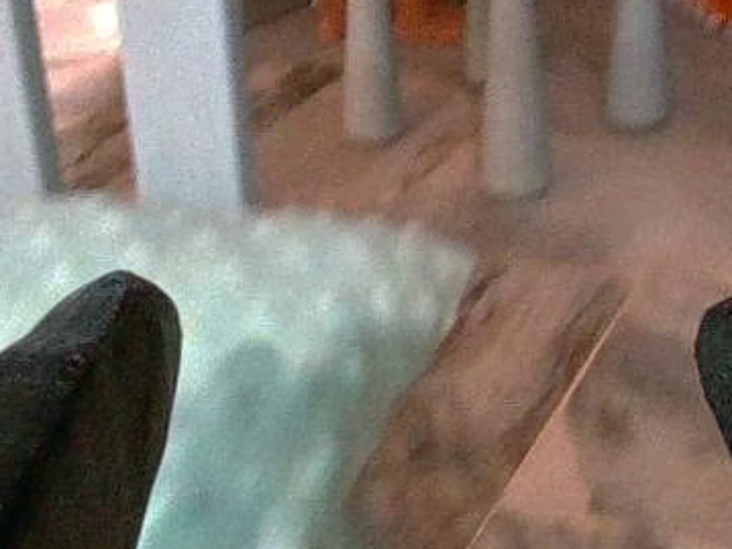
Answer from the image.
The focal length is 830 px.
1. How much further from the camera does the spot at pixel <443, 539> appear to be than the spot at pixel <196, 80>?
The spot at pixel <443, 539> is 12.6 in farther back.
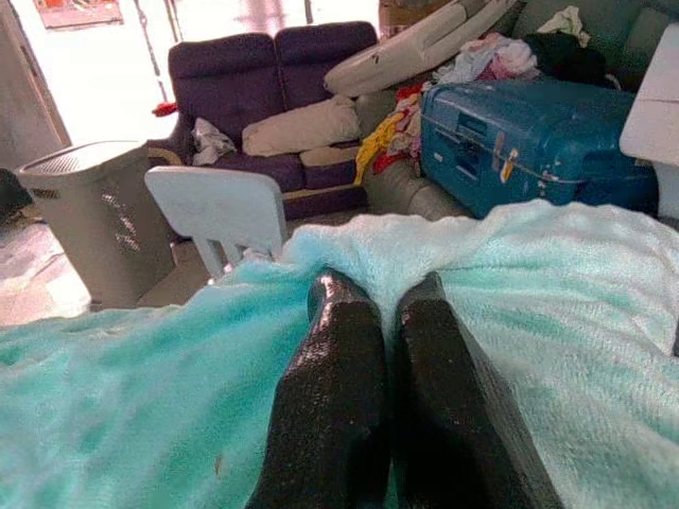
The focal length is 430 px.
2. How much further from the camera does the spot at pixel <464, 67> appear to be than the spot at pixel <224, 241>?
The spot at pixel <464, 67> is 11.0 in farther back.
